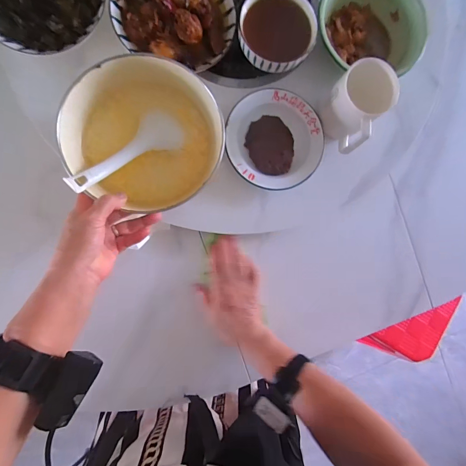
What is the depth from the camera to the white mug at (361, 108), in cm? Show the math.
Opposite edges: (388, 64), (329, 138)
Actual size across the line of sight ≈ 13.8 cm
Apparent size = sqrt((388 - 329)^2 + (138 - 64)^2) = 95 px
Focal length ≈ 310 px
Distance from the camera = focal length * actual size / apparent size = 310 * 13.8 / 95 = 45.0 cm
